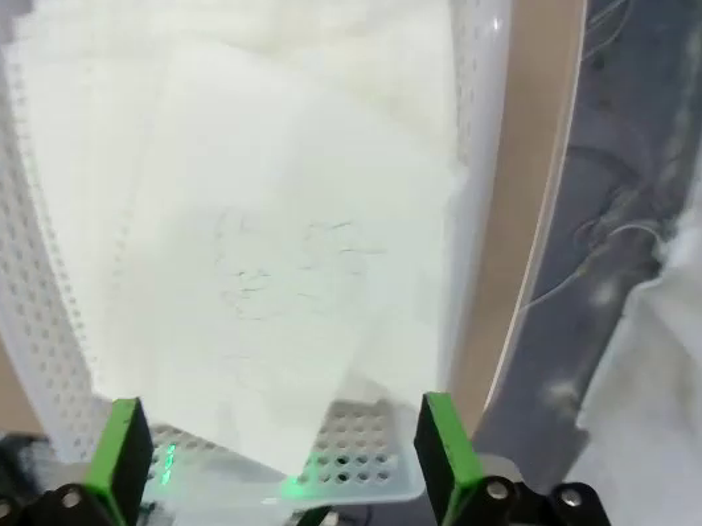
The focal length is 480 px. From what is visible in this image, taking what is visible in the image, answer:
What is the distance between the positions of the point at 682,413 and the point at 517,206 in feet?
3.998

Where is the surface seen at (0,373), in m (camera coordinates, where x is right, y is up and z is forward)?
(-0.262, -0.079, 0.285)

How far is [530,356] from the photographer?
1.447m

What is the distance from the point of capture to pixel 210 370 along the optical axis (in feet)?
0.837

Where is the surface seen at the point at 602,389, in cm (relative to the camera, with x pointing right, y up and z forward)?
(86.7, -41.7, 145.1)

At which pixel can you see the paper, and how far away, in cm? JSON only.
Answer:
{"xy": [259, 204], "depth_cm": 20.3}

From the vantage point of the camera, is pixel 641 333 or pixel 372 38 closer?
pixel 372 38

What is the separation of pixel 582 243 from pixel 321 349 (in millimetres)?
1230

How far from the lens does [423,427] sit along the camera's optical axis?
0.138 m

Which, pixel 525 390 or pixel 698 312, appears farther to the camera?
pixel 525 390

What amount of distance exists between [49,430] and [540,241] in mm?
297

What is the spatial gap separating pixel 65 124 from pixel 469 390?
0.959 feet

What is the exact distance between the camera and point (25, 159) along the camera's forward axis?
18.9 cm

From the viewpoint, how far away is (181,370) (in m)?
0.255

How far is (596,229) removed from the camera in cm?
124.4

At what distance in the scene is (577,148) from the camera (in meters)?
1.130

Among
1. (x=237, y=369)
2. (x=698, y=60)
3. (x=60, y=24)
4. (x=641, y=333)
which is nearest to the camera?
(x=60, y=24)

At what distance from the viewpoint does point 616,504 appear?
124.8 centimetres
